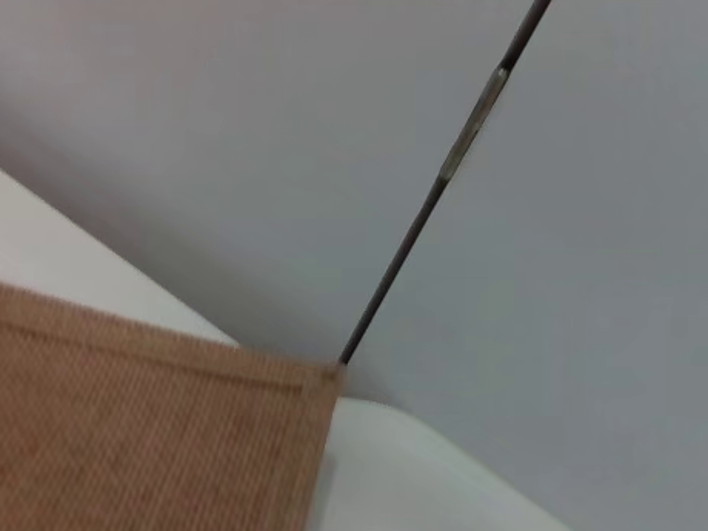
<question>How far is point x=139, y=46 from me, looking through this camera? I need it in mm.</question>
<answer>371</answer>
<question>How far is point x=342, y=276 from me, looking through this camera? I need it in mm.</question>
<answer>374</answer>
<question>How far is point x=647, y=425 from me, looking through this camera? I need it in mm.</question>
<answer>337</answer>
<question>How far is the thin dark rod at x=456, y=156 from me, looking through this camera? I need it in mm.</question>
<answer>318</answer>
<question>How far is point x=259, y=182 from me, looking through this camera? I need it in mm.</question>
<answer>373</answer>
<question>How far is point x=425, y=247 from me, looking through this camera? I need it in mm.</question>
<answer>346</answer>
